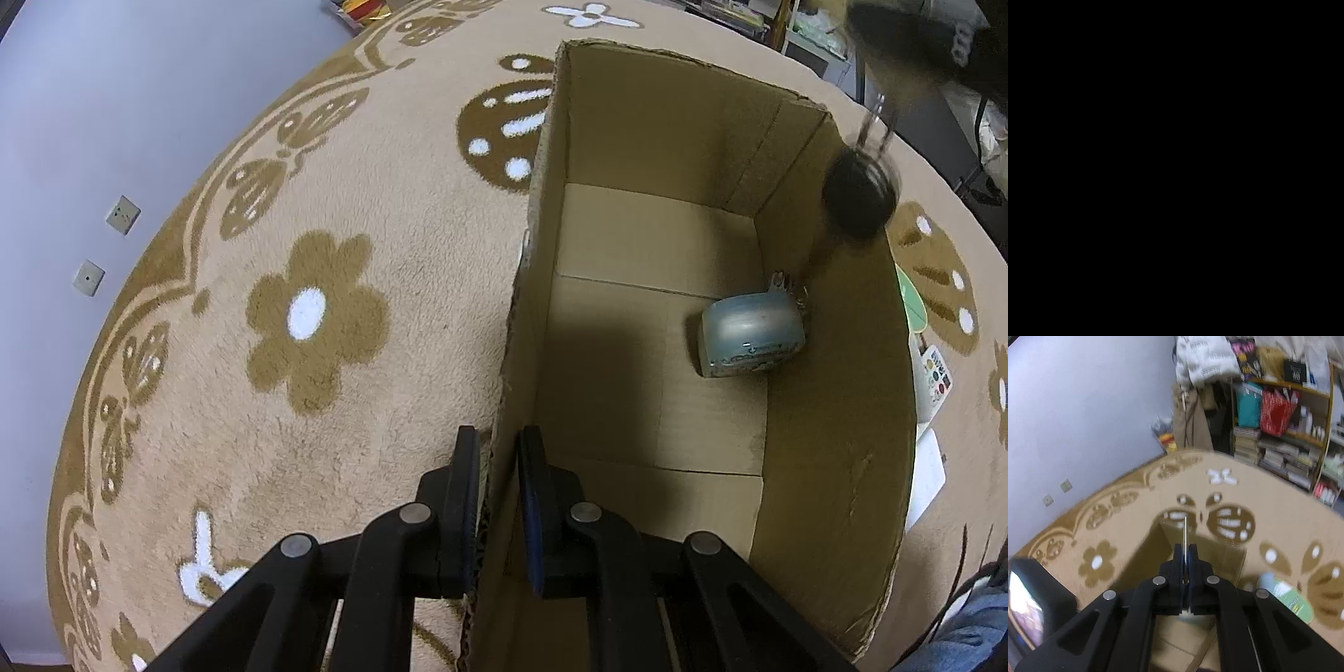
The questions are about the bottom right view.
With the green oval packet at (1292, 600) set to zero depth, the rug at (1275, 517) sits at 14 cm.
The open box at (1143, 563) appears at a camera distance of 24 cm.
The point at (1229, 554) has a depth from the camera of 21 cm.
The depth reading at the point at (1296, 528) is 29 cm.
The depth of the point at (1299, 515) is 32 cm.
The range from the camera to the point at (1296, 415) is 67 cm.
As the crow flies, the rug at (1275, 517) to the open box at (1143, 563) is 31 cm.
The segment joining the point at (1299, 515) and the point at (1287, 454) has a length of 77 cm.
